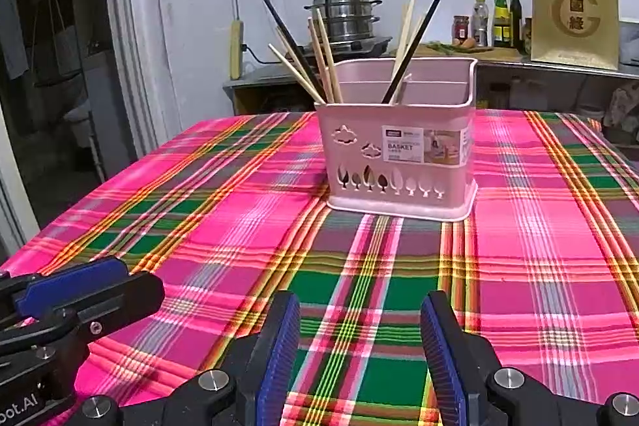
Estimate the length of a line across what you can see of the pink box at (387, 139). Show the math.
Physical size ≈ 14.3 cm
Edges: (321, 139), (471, 139)
Size in pixels = 471 - 321 = 150 px
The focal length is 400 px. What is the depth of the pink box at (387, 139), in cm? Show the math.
Depth = focal length * physical size / size in pixels = 400 * 14.3 / 150 = 38.1 cm
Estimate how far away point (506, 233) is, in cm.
34.0
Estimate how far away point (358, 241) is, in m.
0.355
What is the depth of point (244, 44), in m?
1.490
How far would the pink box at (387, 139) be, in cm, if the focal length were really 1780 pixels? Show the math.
Depth = focal length * physical size / size in pixels = 1780 * 14.3 / 150 = 169.7 cm
